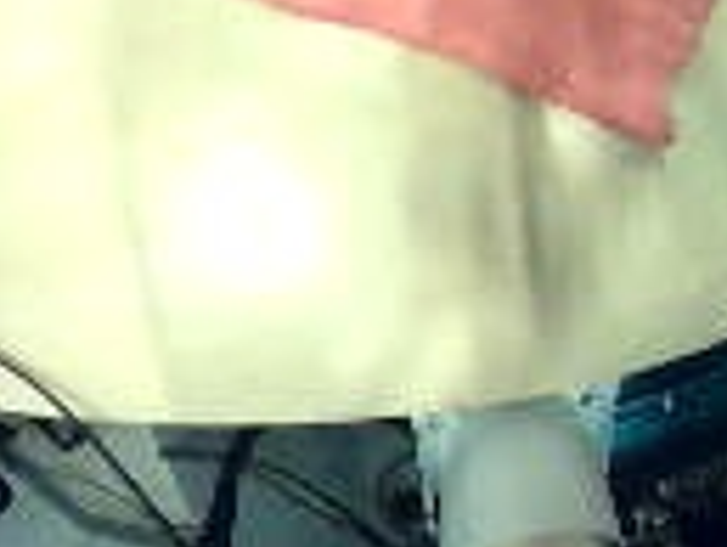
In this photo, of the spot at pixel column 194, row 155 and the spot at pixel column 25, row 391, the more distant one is the spot at pixel column 25, row 391.
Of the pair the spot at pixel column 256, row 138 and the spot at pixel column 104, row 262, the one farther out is the spot at pixel column 104, row 262.
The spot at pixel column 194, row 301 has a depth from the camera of 23 centimetres.
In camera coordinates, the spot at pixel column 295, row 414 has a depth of 25 centimetres.
